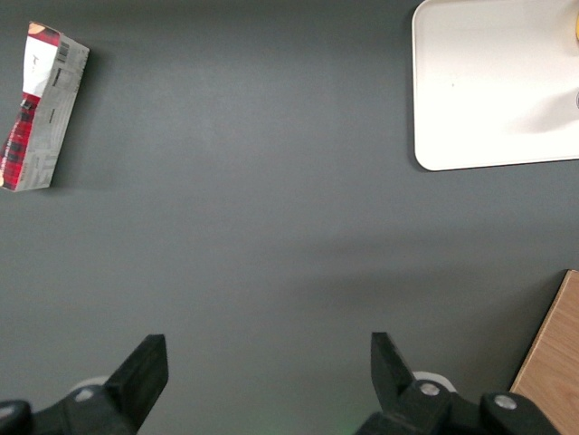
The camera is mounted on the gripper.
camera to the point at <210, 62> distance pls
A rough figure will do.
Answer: About 56 cm.
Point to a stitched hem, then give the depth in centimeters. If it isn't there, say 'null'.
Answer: null
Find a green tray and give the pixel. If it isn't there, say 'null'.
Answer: null
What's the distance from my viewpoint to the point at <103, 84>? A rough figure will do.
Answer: About 56 cm.
